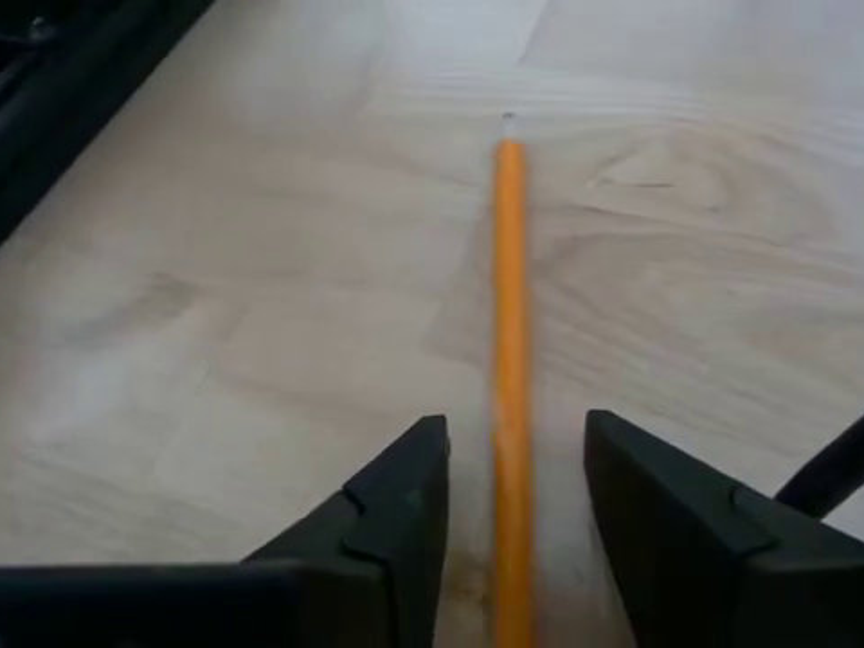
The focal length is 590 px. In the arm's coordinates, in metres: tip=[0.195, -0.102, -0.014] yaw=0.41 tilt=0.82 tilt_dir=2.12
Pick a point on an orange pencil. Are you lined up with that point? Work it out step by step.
Orange pencil: at (506, 342)
Spot straight below the gripper: (512, 432)
Gap right in the image: about -0.001 m
Gap up in the image: about 0.019 m
Image right, in the arm's axes = (cos(yaw), sin(yaw)) = (cos(0.41), sin(0.41)) = (0.917, 0.399)
Image up, in the arm's axes = (-sin(yaw), cos(yaw)) = (-0.399, 0.917)
Move = gap right * image right + gap up * image up = -0.001 * (0.917, 0.399) + 0.019 * (-0.399, 0.917) = (-0.008, 0.017) m
New position = tip + move = (0.195, -0.102) + (-0.008, 0.017) = (0.187, -0.085) m
Length of the move = sqrt((-0.008)^2 + 0.017^2) = 0.019 m
Lined up (within 0.02 m)? 0.019 < 0.02, so yes
